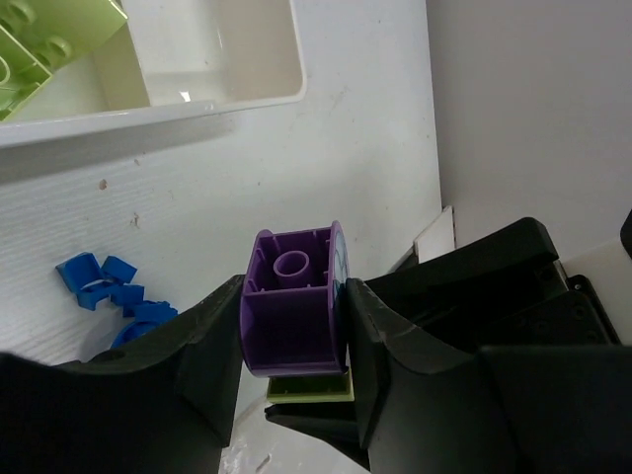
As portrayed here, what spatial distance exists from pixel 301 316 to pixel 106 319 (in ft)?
0.486

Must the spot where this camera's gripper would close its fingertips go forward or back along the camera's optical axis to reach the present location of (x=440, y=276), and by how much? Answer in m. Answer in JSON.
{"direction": "forward", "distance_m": 0.025}

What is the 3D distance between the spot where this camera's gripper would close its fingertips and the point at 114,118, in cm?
10.0

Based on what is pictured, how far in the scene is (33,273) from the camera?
0.611 feet

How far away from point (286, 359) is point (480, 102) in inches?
24.99

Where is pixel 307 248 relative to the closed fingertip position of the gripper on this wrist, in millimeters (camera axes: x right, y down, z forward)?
(2, -14, 1)

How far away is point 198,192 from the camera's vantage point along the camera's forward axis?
26.4 centimetres

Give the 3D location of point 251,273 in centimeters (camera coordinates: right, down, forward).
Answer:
(-2.3, 1.0, 13.3)

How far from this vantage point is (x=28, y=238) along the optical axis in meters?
0.184

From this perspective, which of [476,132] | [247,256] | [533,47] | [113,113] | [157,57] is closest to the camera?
[113,113]

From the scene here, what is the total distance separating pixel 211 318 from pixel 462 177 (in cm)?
67.4

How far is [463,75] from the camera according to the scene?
0.629m

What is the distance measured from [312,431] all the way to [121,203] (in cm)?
16.1

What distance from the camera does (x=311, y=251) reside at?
0.494 ft

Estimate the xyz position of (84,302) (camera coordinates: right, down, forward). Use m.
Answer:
(-0.122, 0.031, 0.199)

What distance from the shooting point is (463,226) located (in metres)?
0.732

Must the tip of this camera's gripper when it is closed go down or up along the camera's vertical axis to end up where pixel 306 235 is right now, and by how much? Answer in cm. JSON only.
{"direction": "up", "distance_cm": 1.9}

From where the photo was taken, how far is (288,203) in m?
0.342

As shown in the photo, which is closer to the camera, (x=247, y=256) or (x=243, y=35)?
(x=243, y=35)

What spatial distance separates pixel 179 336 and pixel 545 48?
0.665 m

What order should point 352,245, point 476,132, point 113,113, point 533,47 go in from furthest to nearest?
point 476,132 > point 533,47 > point 352,245 > point 113,113

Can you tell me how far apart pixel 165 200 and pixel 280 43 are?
0.415 feet

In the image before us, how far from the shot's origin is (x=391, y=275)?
18.2cm

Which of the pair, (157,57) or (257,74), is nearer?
(157,57)

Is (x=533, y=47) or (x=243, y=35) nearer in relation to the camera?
(x=243, y=35)

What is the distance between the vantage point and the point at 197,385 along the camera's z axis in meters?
0.066

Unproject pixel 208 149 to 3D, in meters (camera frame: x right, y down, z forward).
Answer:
(-0.076, -0.065, 0.268)
